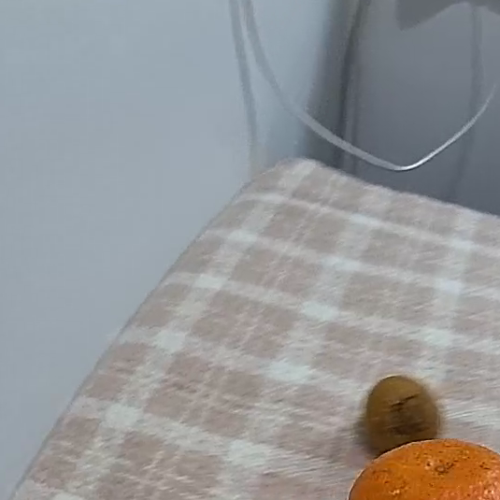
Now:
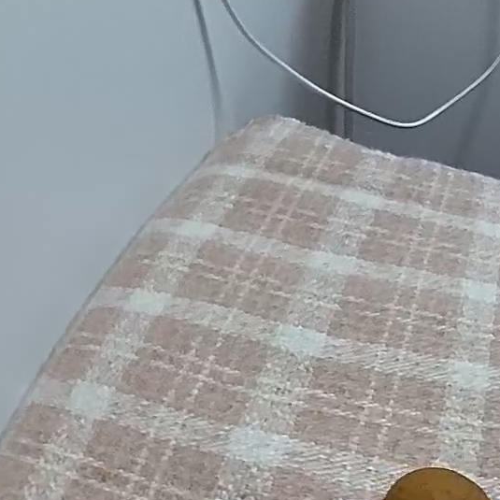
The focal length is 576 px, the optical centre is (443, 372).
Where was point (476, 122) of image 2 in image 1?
[462, 168]
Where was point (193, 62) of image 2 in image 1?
[241, 114]
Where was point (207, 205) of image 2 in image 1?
[251, 222]
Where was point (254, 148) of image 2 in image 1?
[284, 182]
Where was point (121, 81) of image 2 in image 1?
[196, 126]
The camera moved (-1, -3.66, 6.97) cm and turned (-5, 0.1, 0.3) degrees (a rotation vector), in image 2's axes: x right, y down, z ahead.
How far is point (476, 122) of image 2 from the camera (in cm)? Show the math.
Same point in image 1: (462, 168)
Lens distortion: too large to triangulate
Estimated depth ≈ 41.0 cm
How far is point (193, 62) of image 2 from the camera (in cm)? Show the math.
Same point in image 1: (241, 114)
Lens distortion: too large to triangulate
Estimated depth ≈ 18.8 cm
